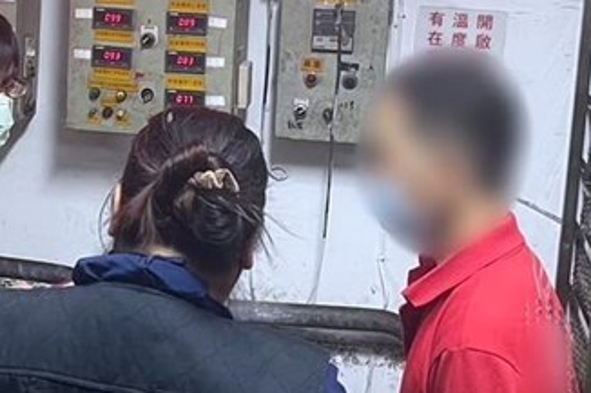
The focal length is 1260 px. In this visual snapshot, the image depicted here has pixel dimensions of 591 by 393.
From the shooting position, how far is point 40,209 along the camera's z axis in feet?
10.1

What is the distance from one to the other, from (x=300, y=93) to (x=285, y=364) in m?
1.67

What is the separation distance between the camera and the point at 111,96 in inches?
111

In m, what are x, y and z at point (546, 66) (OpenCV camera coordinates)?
(0.57, -0.30, 2.95)

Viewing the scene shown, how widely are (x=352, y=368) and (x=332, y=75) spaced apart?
0.72 meters

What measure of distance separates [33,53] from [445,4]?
951 mm

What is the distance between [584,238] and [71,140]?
4.00 ft

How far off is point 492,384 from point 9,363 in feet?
1.69

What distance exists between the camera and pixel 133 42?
278 cm

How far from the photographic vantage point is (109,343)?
47.4 inches

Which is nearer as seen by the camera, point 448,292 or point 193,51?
point 448,292

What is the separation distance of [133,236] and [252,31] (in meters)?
1.73

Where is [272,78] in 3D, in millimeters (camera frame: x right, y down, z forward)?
(-54, -273, 2954)

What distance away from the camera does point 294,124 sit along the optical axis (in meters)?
2.86

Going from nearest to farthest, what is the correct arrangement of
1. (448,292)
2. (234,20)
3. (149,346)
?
(149,346), (448,292), (234,20)

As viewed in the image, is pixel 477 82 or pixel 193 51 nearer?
pixel 477 82

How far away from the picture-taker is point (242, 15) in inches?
111

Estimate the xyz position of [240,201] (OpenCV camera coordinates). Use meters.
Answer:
(-0.06, 0.01, 1.28)

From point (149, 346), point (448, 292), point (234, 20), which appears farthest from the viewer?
point (234, 20)

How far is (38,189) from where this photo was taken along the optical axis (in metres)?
3.07

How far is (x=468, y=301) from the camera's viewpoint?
4.66ft

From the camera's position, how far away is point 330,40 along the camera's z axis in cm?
281

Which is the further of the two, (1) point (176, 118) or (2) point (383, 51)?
(2) point (383, 51)
